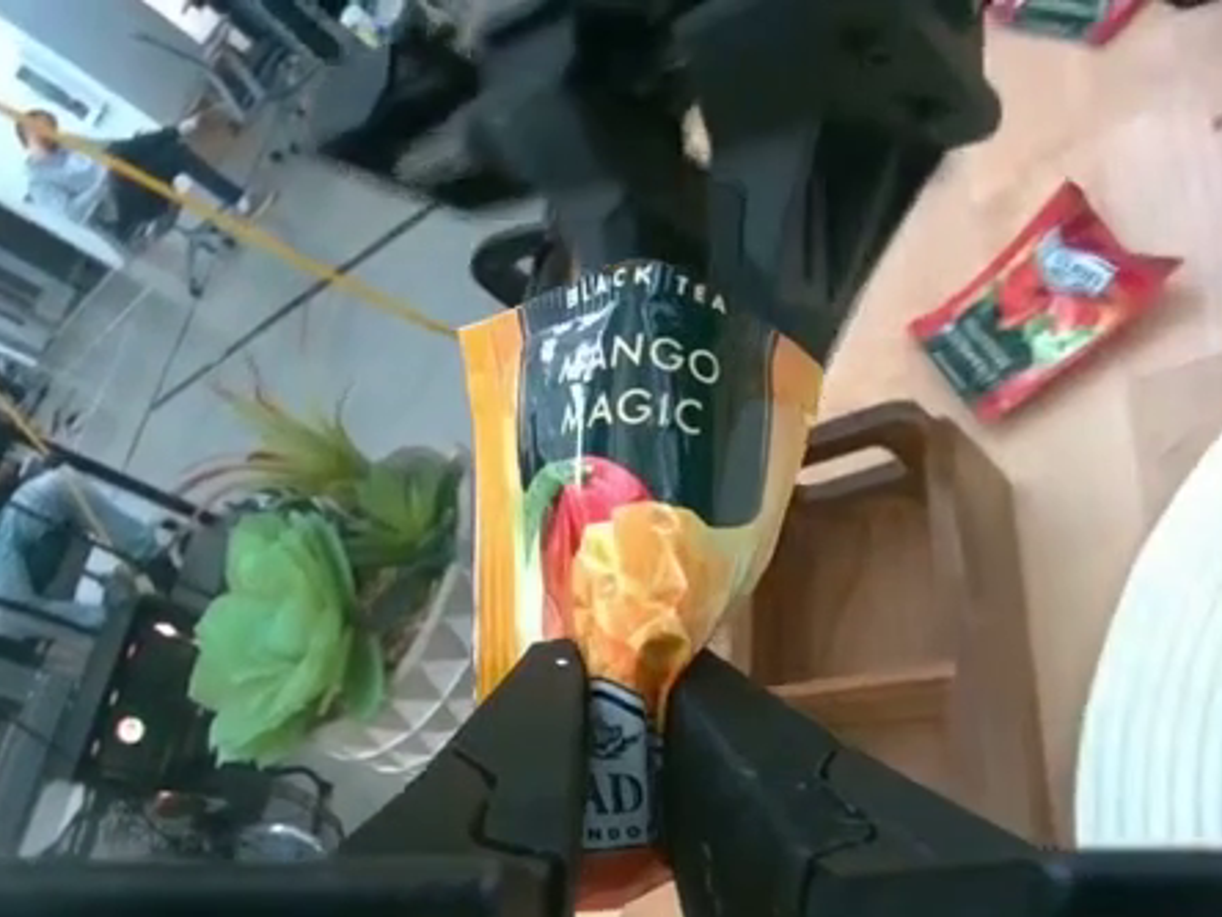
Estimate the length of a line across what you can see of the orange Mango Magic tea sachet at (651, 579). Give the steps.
Actual span ≈ 6.7 cm
Edges: (637, 262), (665, 878)
Span in pixels = sqrt((665 - 637)^2 + (878 - 262)^2) = 617 px
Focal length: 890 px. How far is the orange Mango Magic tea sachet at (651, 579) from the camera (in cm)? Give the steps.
Depth = focal length * actual span / span in pixels = 890 * 6.7 / 617 = 9.7 cm
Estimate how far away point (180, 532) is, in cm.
295.4
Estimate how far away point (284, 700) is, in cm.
30.2
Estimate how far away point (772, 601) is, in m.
0.318
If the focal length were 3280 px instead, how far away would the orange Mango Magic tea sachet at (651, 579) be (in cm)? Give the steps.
Depth = focal length * actual span / span in pixels = 3280 * 6.7 / 617 = 35.6 cm
